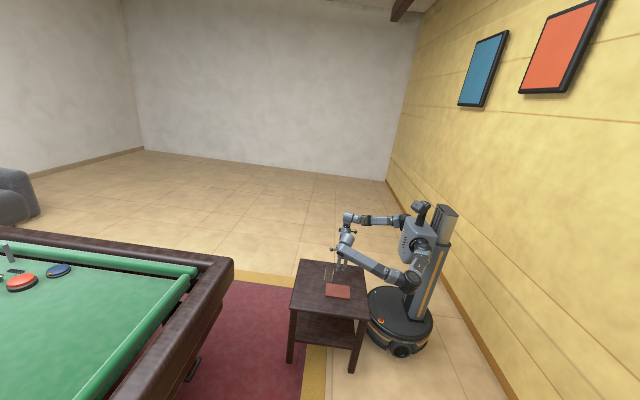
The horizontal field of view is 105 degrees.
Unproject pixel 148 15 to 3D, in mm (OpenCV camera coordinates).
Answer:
(-3858, -4151, 5533)

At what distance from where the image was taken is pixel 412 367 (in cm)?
198.2

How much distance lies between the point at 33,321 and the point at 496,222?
313.9cm

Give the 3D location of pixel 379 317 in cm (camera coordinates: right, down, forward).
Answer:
(50.3, 99.3, 207.8)

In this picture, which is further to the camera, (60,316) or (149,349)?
(60,316)

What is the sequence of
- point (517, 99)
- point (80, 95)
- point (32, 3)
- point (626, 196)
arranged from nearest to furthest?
point (626, 196), point (517, 99), point (32, 3), point (80, 95)

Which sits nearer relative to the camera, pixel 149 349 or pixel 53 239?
pixel 149 349

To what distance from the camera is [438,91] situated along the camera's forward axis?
12.722 ft

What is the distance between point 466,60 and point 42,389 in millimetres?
4420

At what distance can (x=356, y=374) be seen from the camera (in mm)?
1879

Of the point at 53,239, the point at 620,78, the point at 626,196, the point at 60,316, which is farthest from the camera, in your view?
the point at 53,239

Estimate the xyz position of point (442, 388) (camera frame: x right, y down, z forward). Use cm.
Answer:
(92.6, 142.5, 185.9)

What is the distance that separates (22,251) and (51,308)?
1.974 ft

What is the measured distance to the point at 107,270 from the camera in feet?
5.304

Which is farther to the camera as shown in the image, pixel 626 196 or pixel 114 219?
pixel 114 219

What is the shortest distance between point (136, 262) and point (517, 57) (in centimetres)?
343.7

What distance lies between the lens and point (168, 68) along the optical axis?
19.439ft

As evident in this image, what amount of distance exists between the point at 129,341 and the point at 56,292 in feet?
2.135

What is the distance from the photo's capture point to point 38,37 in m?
4.101

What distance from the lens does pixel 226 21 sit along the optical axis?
5.478m

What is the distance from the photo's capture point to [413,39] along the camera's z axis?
211.68 inches

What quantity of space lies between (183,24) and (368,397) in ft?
24.341

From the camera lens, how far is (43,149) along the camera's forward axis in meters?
4.389
